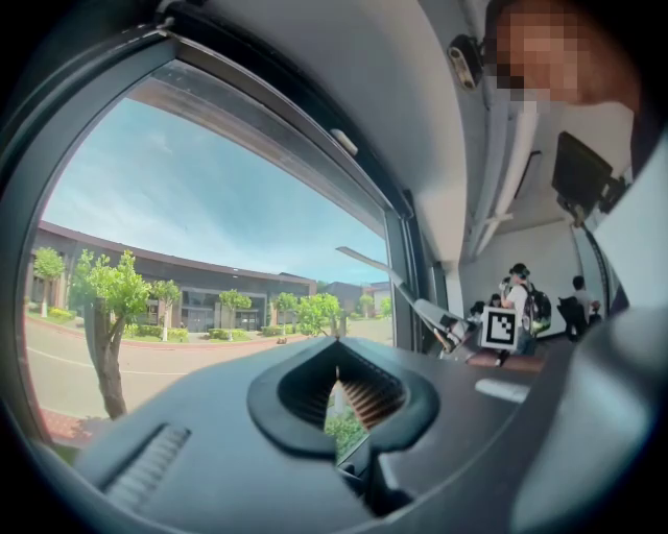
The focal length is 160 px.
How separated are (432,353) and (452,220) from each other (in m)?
0.759

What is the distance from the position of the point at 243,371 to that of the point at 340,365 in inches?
2.42

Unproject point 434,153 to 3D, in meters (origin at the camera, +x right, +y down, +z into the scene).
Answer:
(0.327, -0.359, 0.403)

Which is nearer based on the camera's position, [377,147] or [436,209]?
[377,147]

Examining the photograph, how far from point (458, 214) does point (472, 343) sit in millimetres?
832

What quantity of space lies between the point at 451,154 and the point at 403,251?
37.8 cm

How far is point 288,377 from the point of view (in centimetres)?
6.2

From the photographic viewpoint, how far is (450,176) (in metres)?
0.488

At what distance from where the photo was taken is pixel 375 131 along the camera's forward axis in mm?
356

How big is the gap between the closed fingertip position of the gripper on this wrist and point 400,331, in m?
0.474

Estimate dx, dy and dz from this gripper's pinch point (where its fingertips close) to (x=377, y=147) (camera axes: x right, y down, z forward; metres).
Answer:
(0.123, -0.406, 0.298)

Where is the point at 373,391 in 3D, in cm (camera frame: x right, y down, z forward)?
(2.1, 7.0, 7.1)

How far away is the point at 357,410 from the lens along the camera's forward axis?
8.4 centimetres

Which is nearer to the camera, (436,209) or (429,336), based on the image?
(429,336)

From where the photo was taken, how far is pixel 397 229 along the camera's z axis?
0.559 meters

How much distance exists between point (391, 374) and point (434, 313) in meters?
0.244

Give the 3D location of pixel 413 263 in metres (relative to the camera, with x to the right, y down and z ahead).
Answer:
(0.279, -0.002, 0.520)

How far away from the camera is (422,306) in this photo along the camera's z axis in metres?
0.272

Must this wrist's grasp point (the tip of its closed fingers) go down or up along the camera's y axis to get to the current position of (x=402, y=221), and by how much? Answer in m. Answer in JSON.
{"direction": "up", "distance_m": 0.213}

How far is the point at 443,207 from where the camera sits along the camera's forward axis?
685 millimetres

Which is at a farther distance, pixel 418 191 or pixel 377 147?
pixel 418 191

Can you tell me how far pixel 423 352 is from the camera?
1.513 ft

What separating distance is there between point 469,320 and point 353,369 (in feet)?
0.821

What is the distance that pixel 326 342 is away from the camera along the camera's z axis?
0.094 meters
